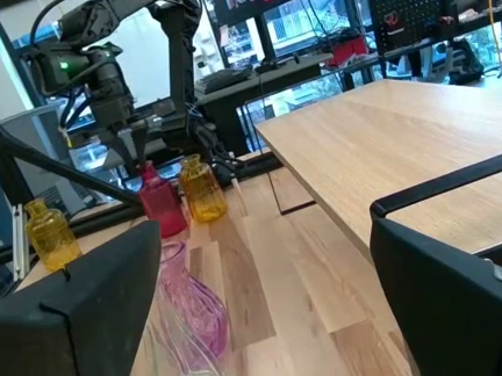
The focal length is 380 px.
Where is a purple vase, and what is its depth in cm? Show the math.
Pixel: (196, 303)
Edge pixels: (175, 311), (209, 289)
Size in pixels = sqrt((209 - 175)**2 + (311 - 289)**2) = 40 px
Physical size ~ 4.6 cm
Distance from the camera = focal length * physical size / size in pixels = 380 * 4.6 / 40 = 43.7 cm
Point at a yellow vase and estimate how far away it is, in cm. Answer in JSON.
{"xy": [52, 239], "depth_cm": 62.6}
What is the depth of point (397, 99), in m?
0.410
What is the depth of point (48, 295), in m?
0.062
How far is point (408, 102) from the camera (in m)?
0.383
